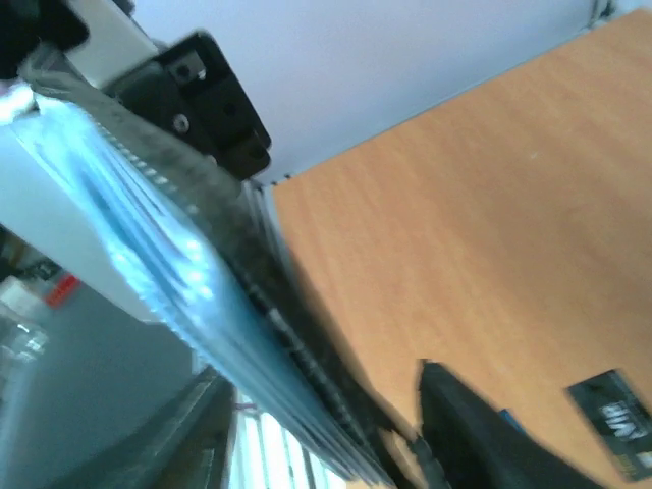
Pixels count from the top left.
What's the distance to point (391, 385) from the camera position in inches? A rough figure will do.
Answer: 18
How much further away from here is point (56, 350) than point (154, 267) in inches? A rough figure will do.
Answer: 25
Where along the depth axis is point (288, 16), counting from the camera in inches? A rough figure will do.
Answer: 24
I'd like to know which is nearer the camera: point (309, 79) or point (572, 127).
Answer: point (572, 127)
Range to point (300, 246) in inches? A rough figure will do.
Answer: 25
